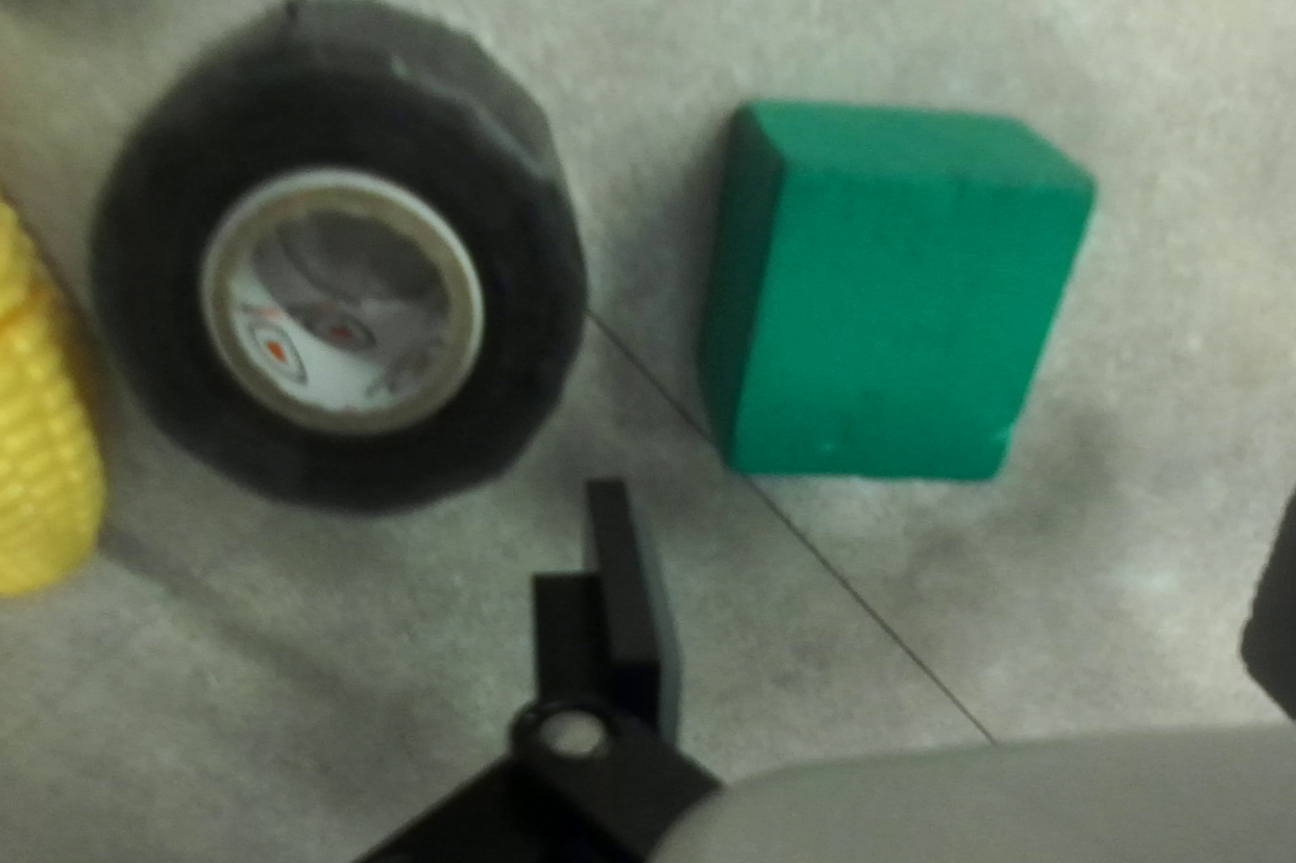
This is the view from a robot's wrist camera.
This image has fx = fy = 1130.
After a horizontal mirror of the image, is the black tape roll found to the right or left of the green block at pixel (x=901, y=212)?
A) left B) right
B
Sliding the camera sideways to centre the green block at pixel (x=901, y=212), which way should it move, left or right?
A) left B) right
B
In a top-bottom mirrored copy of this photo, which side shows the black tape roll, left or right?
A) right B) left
B
